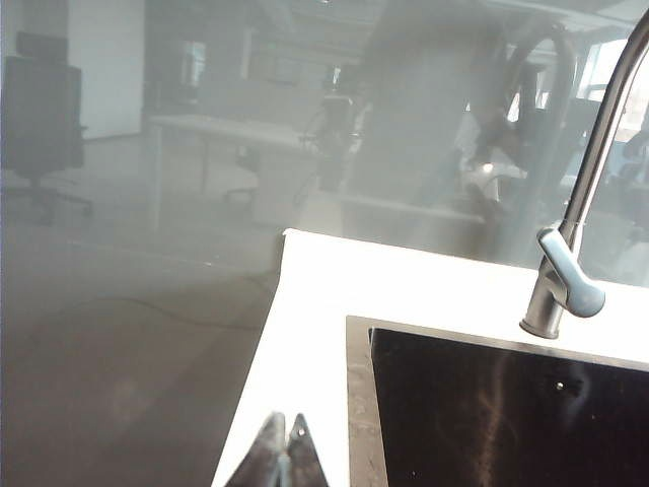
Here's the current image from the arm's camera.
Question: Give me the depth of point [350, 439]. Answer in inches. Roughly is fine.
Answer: 12 inches

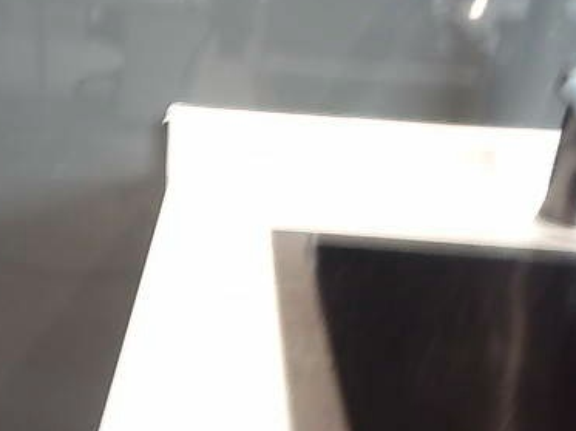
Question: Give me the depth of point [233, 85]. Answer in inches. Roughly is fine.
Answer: 24 inches

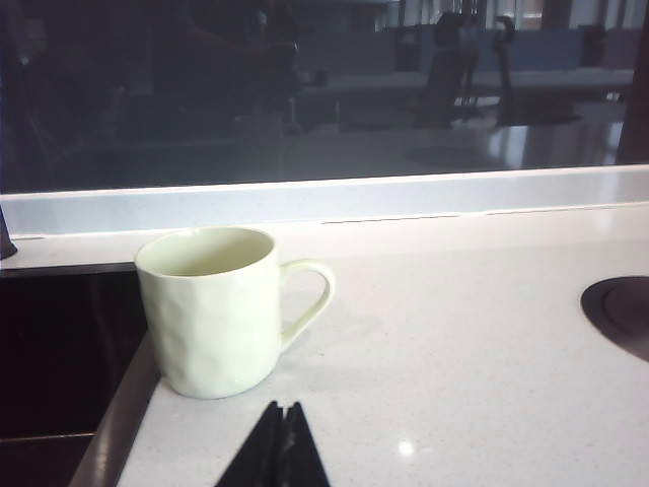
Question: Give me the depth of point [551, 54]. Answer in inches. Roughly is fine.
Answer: 23 inches

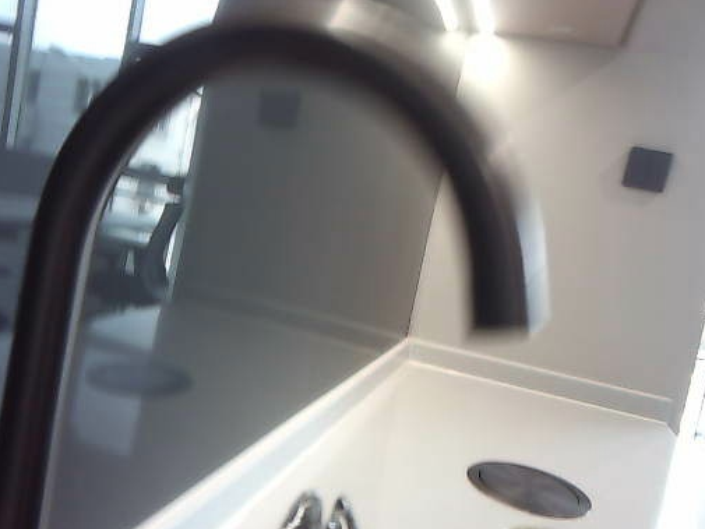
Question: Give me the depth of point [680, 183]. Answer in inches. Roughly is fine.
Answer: 49 inches

